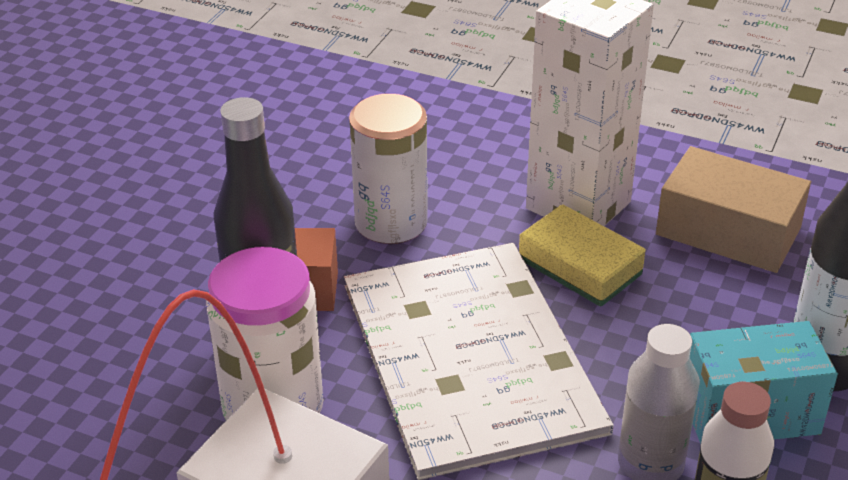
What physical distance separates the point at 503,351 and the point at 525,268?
10.4cm

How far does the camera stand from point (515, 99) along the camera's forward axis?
136.8cm

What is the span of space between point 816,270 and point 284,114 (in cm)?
58.3

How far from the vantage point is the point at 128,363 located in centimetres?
107.6

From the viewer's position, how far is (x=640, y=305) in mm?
1125

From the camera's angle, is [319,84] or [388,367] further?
[319,84]

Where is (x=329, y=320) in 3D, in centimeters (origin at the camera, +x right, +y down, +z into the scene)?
(-7.9, 6.7, 111.4)

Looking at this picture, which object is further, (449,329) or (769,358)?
(449,329)

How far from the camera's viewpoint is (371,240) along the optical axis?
119.4cm

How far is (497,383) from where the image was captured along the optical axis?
1.040 meters

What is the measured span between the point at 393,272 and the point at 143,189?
274 mm

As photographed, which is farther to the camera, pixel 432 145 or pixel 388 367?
pixel 432 145

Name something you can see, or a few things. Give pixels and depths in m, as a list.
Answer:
- bottle [659,407]: 0.922 m

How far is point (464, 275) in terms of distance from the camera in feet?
3.737

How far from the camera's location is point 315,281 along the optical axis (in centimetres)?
110.2

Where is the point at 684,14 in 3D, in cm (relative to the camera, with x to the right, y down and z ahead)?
(56.7, -49.1, 289.9)

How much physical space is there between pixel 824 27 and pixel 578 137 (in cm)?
189.7

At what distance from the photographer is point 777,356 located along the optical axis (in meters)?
0.983
